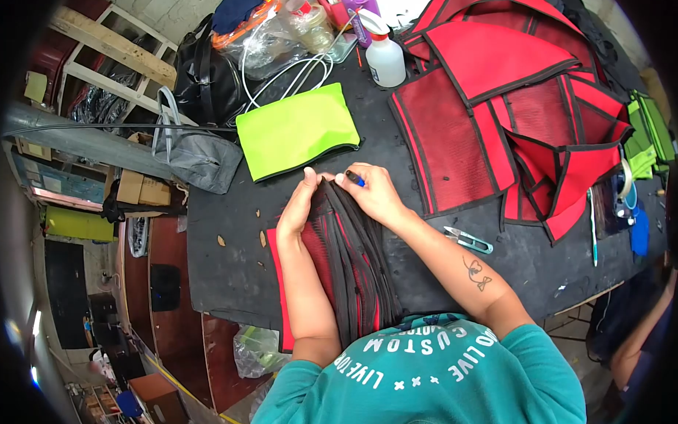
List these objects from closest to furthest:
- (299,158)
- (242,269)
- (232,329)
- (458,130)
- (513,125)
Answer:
(513,125)
(458,130)
(299,158)
(242,269)
(232,329)

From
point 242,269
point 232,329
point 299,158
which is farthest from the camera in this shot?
point 232,329

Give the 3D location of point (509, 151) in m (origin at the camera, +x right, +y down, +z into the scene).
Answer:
(0.277, -0.098, 0.282)

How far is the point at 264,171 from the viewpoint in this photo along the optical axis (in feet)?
1.533

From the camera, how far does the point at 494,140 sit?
298 millimetres

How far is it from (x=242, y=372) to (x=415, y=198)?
1122mm

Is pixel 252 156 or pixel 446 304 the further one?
pixel 252 156

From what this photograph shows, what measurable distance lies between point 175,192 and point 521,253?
1368mm

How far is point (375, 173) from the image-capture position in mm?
313

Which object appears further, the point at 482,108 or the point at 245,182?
the point at 245,182

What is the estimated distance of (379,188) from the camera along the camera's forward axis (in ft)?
1.020

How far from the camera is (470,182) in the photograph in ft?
1.179

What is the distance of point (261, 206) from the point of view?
0.520m

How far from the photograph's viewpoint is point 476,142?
0.330 metres

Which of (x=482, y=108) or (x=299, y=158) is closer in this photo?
(x=482, y=108)

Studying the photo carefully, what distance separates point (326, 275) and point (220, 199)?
385 mm

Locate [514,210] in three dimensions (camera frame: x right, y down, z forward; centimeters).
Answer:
(33.9, -0.3, 34.0)

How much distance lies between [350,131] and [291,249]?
268mm

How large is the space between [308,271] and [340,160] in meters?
0.243

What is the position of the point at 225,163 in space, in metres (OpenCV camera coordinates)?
(-0.286, -0.122, 0.508)

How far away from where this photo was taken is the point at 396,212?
0.309 metres

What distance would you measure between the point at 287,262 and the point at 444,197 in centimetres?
30.4

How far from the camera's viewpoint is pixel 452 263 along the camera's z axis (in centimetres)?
28.0
